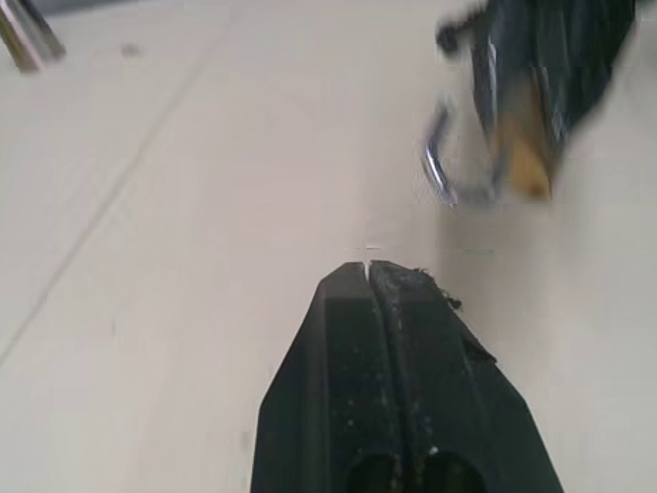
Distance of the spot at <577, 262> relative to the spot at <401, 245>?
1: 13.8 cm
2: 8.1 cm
2
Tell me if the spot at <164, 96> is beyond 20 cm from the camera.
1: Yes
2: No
1
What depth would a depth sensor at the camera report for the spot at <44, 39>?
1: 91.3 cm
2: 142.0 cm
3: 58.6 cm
3
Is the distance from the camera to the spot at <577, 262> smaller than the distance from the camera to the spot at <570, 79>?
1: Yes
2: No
2
